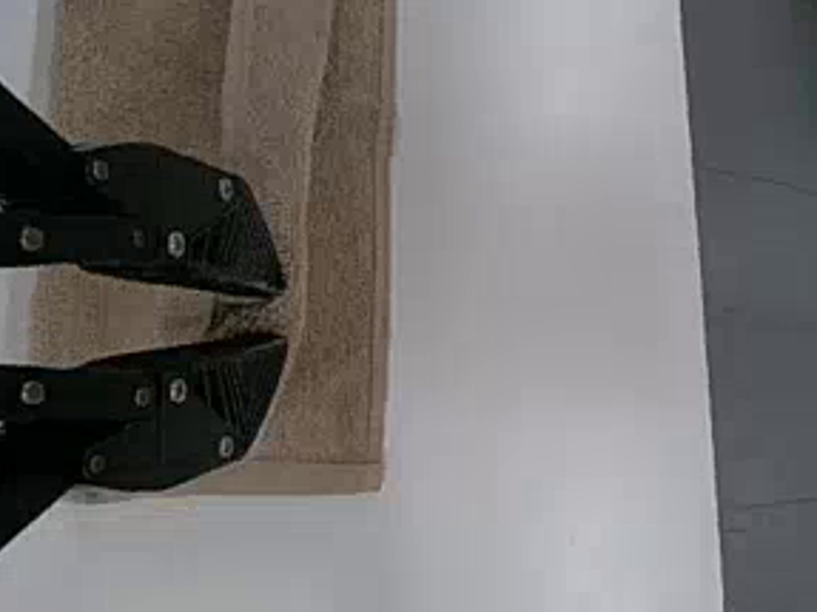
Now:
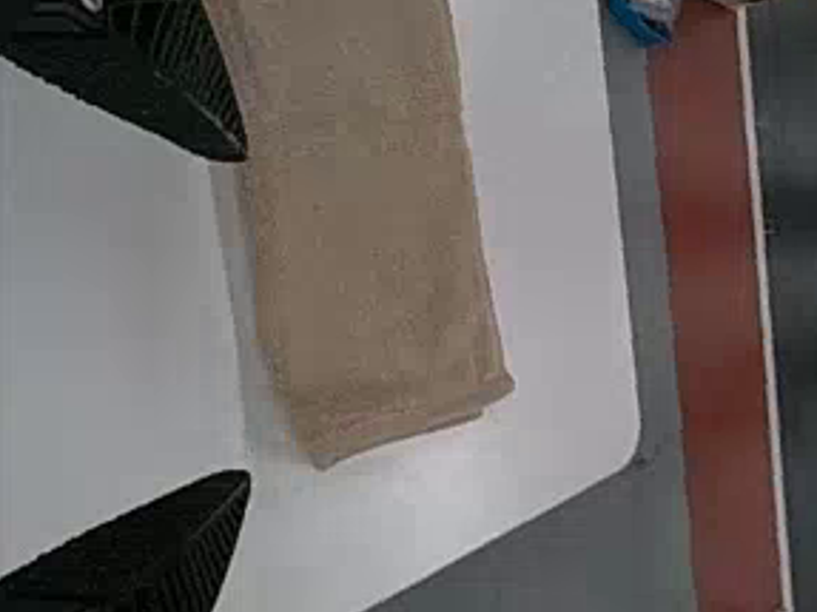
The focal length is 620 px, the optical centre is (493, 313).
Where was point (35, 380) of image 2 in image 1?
out of view
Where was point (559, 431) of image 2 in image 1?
[562, 588]
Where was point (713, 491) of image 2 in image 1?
out of view
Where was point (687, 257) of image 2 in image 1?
out of view
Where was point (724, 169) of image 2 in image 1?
out of view
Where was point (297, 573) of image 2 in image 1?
out of view
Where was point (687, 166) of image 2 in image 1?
out of view
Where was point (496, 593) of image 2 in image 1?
out of view
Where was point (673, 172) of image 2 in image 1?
out of view
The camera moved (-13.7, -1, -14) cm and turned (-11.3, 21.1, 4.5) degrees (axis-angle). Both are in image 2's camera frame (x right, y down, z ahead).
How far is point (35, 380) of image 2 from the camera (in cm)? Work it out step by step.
Match in image 1: out of view, so can't triangulate
Depth by eye ≈ 26.0 cm
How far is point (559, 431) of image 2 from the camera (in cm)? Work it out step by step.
Match in image 1: (562, 588)
Lens distortion: small
Corrected for the turn = (562, 588) rotated by (11.3, -21.1, -4.5) degrees = (348, 458)
Parallax in x = 348 - 559 = -211 px
Pixels from centre = 348 - 493 = -145 px
Depth = (focal length × move right - pixels from centre × move ahead) / parallax = (620 × (-13.7) - (-145) × (-14)) / (-211) = (-8494 - 2030) / (-211) = -10524 / (-211) = 49.9 cm
